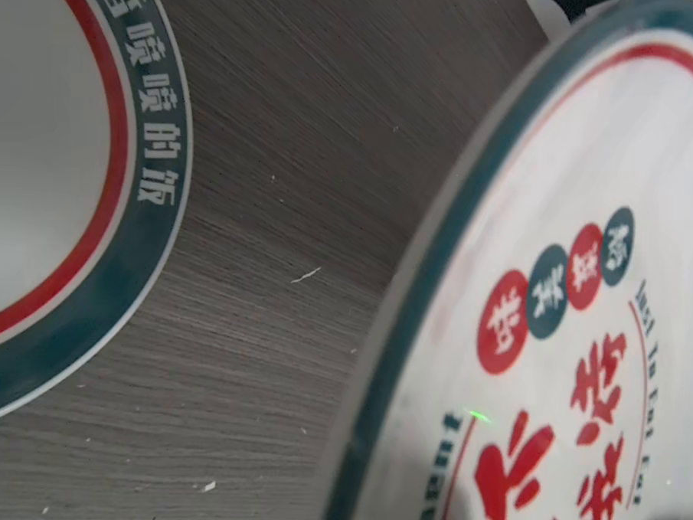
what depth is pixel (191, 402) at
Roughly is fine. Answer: 25 centimeters
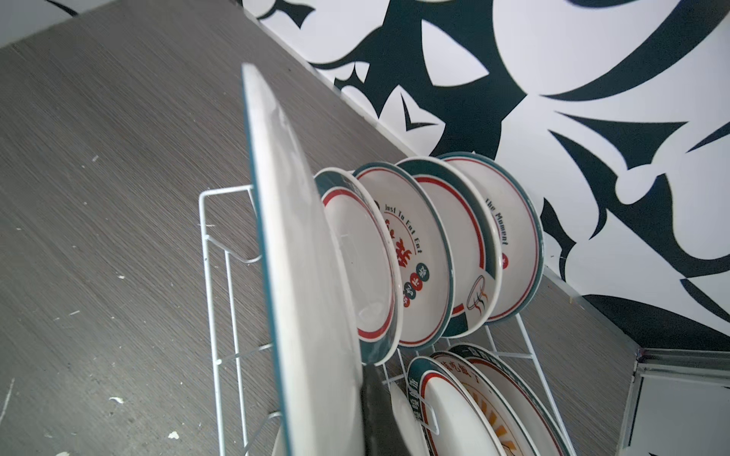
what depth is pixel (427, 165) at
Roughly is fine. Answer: 26 centimeters
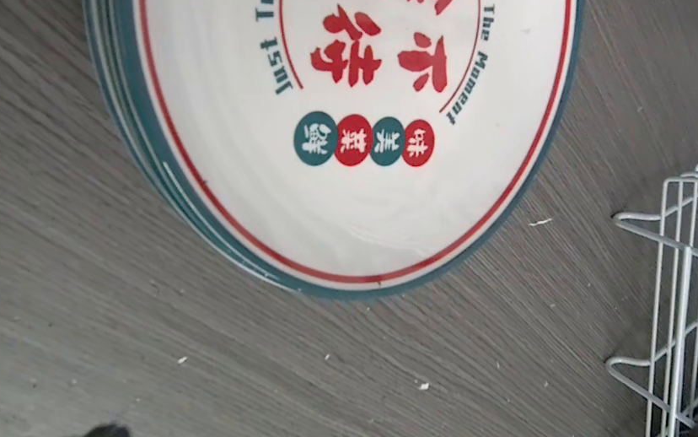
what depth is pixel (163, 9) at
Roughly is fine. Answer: 15 centimeters
